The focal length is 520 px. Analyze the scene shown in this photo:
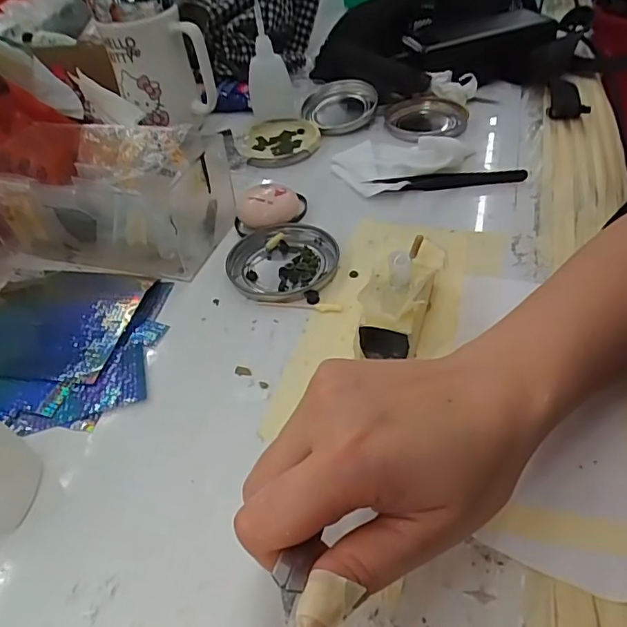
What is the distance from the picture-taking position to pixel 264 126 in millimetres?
536

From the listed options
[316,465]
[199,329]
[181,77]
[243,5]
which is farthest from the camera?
[243,5]

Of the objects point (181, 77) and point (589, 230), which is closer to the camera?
point (589, 230)

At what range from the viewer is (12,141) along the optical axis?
0.416 meters

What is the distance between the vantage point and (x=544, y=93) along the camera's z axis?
1.730ft

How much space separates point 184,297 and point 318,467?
226 mm

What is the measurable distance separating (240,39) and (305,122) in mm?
153

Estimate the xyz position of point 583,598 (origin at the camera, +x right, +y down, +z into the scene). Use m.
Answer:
(0.107, 0.113, 0.207)

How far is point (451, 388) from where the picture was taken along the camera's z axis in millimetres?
198

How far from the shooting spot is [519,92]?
55.0 centimetres

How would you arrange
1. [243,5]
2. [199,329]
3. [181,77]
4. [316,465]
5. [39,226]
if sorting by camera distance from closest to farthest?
[316,465] → [199,329] → [39,226] → [181,77] → [243,5]

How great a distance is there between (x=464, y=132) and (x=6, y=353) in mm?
419

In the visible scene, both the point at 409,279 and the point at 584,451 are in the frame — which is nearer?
the point at 584,451

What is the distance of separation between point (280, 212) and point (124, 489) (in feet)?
0.748

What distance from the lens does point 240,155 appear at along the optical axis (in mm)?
487

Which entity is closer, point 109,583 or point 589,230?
point 109,583

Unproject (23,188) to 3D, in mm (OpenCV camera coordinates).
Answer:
(-199, -86, 359)

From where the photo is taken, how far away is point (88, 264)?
1.327ft

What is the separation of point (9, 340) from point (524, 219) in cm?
37.6

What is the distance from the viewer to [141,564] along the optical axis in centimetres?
23.6

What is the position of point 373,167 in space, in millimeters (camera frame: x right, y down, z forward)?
(52, -127, 454)

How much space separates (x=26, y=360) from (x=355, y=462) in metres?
0.254

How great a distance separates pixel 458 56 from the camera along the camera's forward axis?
1.827ft
